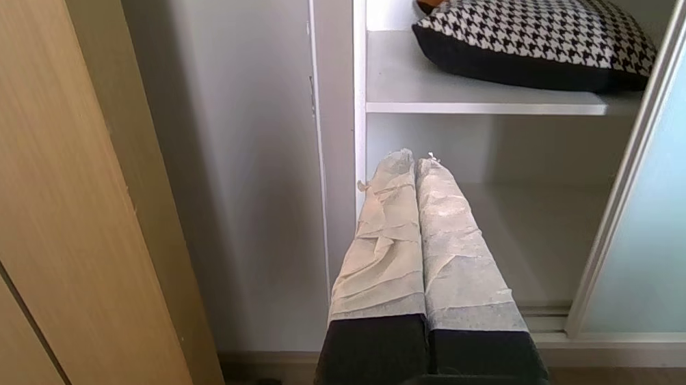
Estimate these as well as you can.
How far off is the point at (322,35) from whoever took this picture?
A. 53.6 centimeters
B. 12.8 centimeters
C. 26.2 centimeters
A
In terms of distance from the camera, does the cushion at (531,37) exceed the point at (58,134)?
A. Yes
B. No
A
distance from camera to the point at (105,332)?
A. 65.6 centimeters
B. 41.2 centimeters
B
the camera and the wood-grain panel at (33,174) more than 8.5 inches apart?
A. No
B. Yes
B
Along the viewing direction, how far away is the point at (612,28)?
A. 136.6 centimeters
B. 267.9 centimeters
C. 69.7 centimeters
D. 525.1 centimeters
C
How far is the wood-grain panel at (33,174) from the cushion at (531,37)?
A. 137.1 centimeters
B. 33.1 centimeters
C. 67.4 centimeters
C
